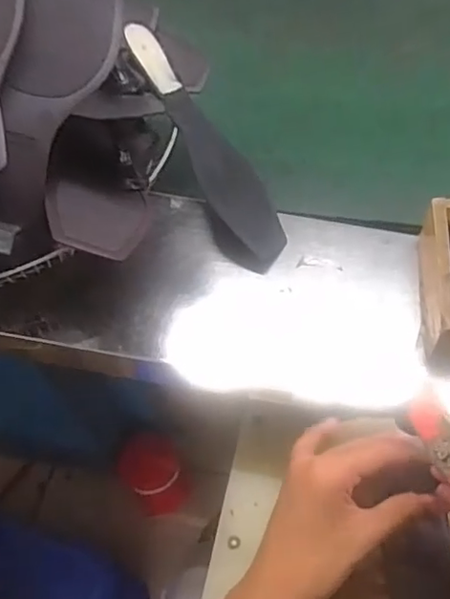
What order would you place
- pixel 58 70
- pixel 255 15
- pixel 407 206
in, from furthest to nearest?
pixel 255 15, pixel 407 206, pixel 58 70

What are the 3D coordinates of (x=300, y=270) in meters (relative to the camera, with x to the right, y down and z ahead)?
(0.076, -0.027, 0.568)

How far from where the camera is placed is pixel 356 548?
326mm

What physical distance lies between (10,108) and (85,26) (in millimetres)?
92

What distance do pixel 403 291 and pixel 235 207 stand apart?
0.603 ft

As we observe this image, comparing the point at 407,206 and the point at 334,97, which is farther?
the point at 334,97

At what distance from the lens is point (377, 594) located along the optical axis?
1.224ft

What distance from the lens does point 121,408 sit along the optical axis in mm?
1139

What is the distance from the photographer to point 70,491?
4.257 feet

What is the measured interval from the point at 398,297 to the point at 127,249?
0.259 m

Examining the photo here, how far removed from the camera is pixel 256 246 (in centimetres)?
57.5

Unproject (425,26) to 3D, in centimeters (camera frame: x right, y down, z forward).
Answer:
(28.4, -38.2, 80.9)

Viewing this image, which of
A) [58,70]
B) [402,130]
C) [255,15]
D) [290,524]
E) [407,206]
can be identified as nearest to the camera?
[290,524]

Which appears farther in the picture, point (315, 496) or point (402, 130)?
point (402, 130)

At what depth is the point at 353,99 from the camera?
0.722 m

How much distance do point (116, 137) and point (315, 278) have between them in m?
0.220

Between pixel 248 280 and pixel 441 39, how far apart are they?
49.1 centimetres

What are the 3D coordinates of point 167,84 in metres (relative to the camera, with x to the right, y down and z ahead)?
(-0.053, -0.208, 0.592)

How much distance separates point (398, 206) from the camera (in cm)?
62.0

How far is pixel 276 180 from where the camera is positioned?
2.157 feet

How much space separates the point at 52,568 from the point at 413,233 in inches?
28.66

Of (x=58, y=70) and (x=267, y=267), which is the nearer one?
(x=58, y=70)

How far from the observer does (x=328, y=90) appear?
2.412 feet
